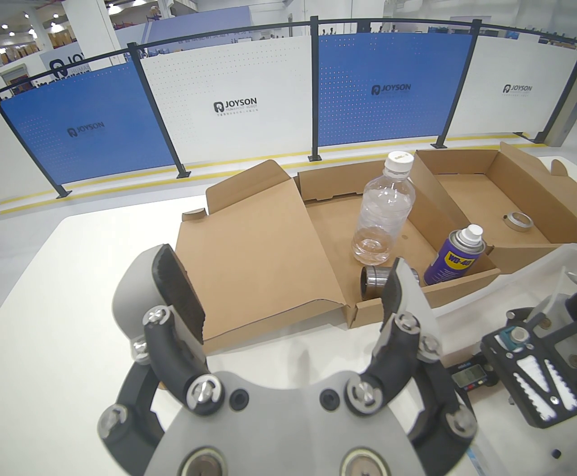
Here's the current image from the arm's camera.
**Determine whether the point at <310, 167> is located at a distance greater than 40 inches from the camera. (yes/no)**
yes

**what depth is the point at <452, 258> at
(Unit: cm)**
27.6 centimetres

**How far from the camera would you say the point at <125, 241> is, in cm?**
46.5 centimetres

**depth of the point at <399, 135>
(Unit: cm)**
223.5 centimetres

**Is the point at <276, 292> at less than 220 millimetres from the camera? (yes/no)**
no

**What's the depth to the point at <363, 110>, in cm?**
204.5 centimetres

